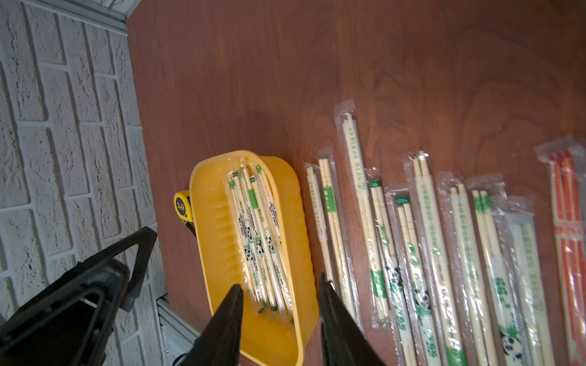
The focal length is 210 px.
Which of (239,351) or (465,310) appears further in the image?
(465,310)

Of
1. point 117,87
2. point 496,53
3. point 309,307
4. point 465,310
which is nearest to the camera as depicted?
point 496,53

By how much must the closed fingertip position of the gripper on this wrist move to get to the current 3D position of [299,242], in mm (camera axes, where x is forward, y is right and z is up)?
(143, 16, -15)

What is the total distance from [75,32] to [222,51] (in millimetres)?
465

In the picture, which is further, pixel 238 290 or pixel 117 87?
pixel 117 87

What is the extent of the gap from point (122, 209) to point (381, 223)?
652 millimetres

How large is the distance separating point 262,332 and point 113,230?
502 mm

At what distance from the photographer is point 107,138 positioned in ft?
1.765

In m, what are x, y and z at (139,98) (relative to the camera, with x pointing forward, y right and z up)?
(0.494, -0.350, 0.185)

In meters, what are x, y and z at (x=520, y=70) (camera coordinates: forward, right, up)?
(0.141, 0.162, 0.071)

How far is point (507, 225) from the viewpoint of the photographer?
152 millimetres

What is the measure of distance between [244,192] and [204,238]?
0.288 feet

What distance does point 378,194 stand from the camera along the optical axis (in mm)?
202

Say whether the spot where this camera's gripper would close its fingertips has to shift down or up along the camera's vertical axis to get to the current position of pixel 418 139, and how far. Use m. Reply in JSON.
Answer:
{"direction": "up", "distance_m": 0.085}

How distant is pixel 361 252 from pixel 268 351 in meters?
0.174

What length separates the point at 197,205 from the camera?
29.9 centimetres

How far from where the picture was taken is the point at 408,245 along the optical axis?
0.192 meters

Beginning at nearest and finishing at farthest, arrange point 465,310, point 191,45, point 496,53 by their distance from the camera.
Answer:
point 496,53 → point 465,310 → point 191,45

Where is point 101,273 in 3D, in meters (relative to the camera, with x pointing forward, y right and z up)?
(0.120, -0.107, -0.050)

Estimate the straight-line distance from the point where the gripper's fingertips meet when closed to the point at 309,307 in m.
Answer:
0.168

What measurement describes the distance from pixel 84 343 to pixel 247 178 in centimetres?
21.1

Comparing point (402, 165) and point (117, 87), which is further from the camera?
point (117, 87)

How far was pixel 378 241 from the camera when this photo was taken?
21.1cm

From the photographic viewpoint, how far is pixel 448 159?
0.169 metres

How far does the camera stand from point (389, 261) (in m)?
0.203

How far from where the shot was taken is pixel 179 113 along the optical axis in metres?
0.403

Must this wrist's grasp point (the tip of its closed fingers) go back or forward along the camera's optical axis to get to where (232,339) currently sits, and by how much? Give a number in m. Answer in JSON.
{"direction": "back", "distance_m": 0.031}
